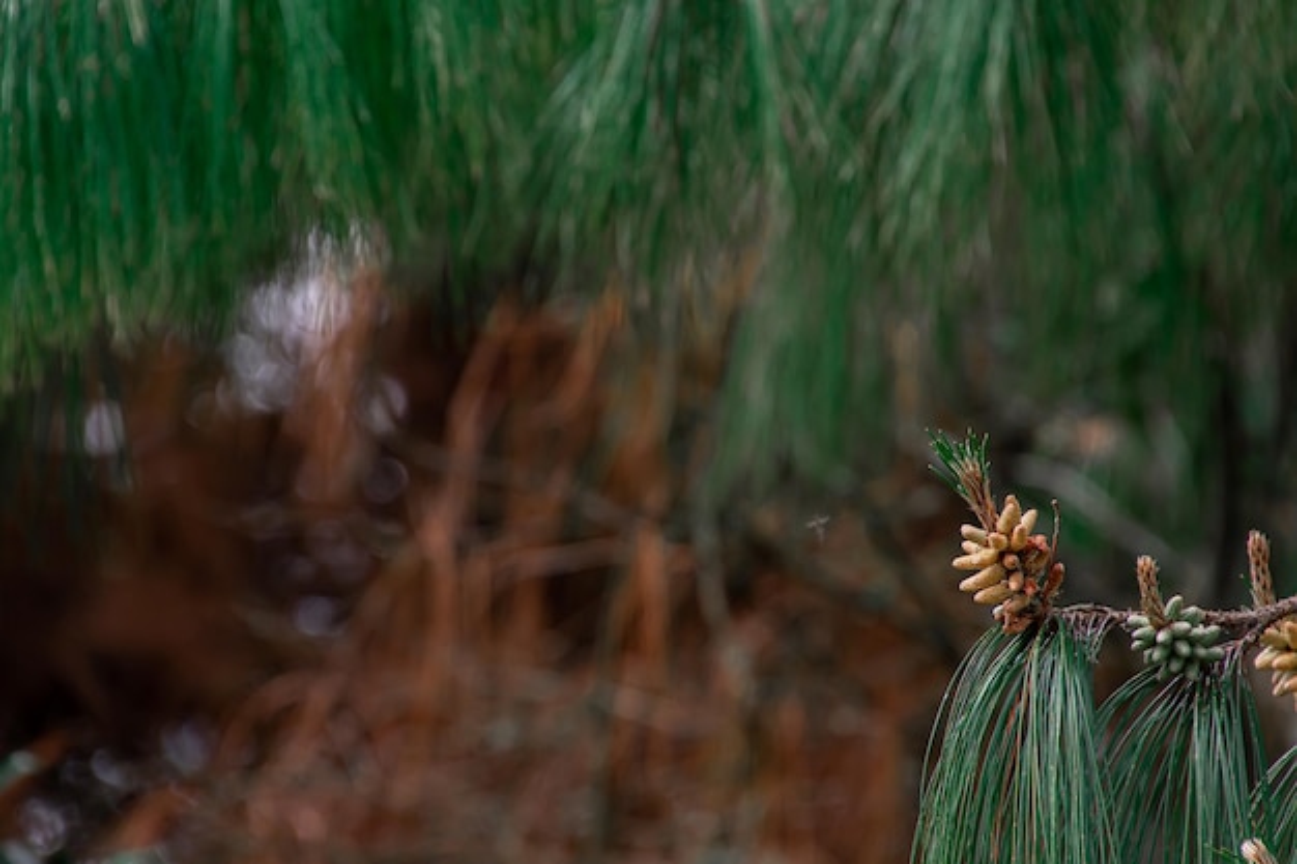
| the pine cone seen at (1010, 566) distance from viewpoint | 136 cm |
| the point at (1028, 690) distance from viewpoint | 139 cm |
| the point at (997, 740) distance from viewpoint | 141 cm |
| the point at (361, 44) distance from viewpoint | 163 cm |
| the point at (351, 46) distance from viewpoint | 162 cm |
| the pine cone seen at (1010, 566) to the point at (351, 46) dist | 53 cm |
